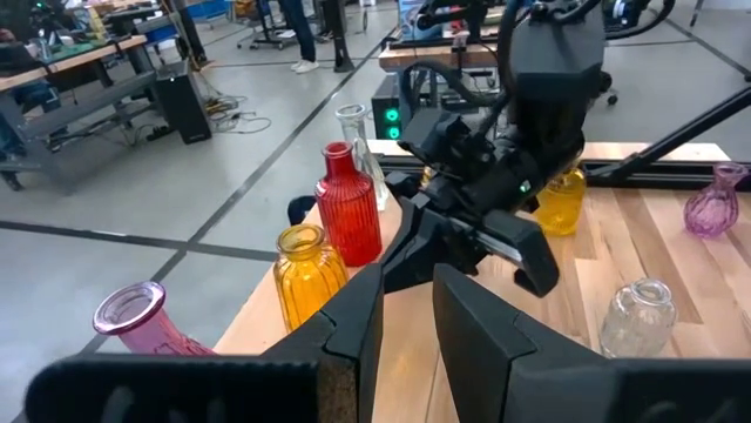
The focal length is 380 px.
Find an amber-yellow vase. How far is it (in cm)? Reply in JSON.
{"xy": [309, 266], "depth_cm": 27.7}
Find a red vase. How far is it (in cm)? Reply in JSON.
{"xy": [345, 193], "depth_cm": 35.9}
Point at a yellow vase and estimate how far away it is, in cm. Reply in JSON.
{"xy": [561, 195], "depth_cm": 58.7}
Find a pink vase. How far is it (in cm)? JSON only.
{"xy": [132, 317], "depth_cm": 19.0}
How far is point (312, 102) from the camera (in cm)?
404.2
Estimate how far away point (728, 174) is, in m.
0.54
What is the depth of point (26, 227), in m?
2.62
